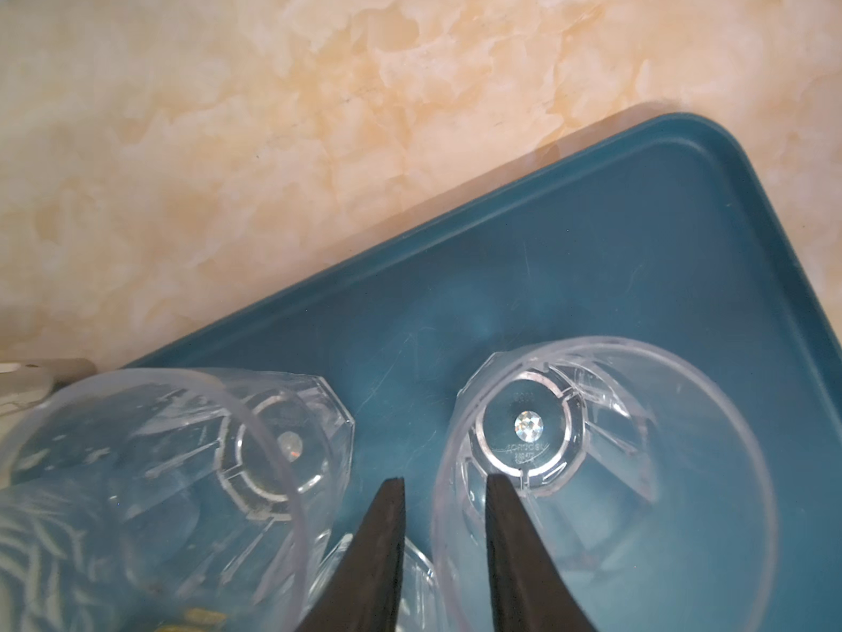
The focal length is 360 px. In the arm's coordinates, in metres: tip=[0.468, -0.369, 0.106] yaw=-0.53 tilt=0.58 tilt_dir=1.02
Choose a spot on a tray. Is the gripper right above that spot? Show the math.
Tray: pixel (646, 256)
Going straight down, the gripper lands at: (439, 427)
Offset right in the image ≈ 0.105 m
Offset up in the image ≈ 0.078 m
Image right, in the arm's axes = (cos(yaw), sin(yaw)) = (cos(-0.53), sin(-0.53)) = (0.863, -0.506)
Image up, in the arm's axes = (-sin(yaw), cos(yaw)) = (0.506, 0.863)
Move = offset right × image right + offset up × image up = 0.105 × (0.863, -0.506) + 0.078 × (0.506, 0.863) = (0.130, 0.014) m
Target = tip + move = (0.468, -0.369) + (0.130, 0.014) = (0.598, -0.355) m
Length of the move = √(0.130² + 0.014²) = 0.131 m
Lined up (within 0.02 m)? 0.131 ≥ 0.02, so no
